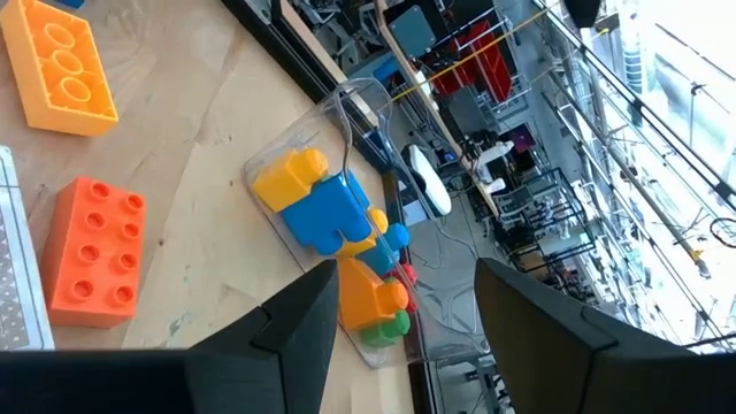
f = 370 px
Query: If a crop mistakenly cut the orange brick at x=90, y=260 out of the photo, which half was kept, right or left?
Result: right
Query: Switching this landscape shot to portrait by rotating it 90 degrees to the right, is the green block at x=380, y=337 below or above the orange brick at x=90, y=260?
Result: below
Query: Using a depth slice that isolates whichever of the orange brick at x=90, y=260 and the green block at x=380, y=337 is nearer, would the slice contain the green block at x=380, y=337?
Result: no
